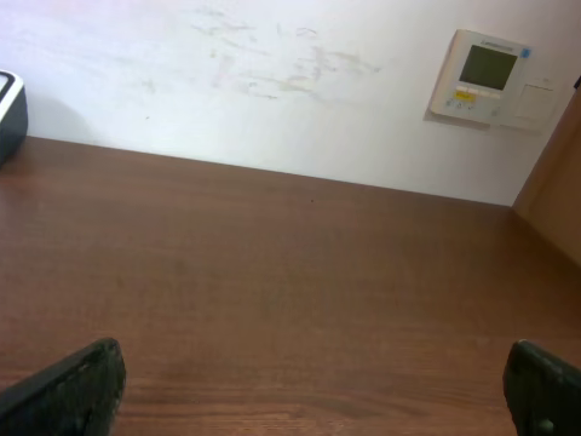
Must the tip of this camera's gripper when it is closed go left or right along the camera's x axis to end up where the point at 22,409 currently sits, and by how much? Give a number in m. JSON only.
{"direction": "left", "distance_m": 0.049}

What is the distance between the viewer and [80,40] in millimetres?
515

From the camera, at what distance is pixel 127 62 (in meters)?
0.534

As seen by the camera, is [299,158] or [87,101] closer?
[87,101]

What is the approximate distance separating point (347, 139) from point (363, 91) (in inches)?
3.10

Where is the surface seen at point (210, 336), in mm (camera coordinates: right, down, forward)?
(-64, 95, 320)

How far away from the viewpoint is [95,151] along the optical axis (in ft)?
1.857

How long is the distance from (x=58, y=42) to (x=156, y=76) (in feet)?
0.397

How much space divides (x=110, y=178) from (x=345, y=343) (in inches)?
14.17

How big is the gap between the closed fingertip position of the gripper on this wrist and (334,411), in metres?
0.215

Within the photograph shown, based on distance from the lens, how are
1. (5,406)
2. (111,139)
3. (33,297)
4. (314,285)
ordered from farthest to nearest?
(111,139), (314,285), (33,297), (5,406)

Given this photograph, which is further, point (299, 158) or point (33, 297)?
point (299, 158)

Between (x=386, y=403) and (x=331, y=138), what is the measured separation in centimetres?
42.5

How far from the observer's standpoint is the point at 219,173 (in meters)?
0.587

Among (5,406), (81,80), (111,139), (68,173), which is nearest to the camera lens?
(5,406)

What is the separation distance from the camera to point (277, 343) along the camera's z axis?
12.88 inches

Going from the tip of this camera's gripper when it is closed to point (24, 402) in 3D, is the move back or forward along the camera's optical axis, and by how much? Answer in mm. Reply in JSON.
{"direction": "back", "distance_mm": 28}

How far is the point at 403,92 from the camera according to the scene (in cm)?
59.8

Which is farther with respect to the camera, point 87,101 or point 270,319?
point 87,101

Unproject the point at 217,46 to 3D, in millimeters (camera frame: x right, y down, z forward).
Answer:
(-98, -232, 536)

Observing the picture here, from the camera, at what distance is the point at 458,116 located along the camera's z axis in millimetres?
627

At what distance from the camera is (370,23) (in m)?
0.542

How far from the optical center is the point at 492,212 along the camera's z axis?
0.687 m

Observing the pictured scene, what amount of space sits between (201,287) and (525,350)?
12.38 inches

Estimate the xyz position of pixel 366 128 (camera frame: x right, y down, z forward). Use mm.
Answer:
(122, -142, 622)

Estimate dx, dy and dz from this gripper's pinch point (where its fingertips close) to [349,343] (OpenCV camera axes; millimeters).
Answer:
(47, 75, 247)

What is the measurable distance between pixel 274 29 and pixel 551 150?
0.524m
